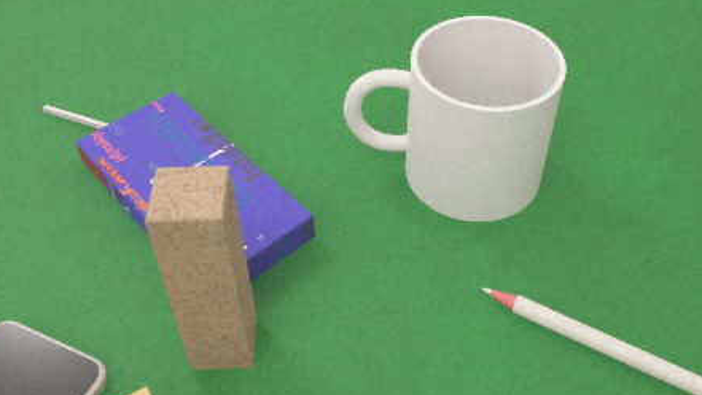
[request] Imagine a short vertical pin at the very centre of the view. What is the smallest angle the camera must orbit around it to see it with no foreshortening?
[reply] 49 deg.
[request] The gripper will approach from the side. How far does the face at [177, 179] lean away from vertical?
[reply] 90 deg.
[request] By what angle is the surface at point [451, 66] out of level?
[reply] 90 deg.
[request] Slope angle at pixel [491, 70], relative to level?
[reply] 90 deg.
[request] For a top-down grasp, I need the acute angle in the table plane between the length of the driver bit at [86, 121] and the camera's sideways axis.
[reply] 23 deg.
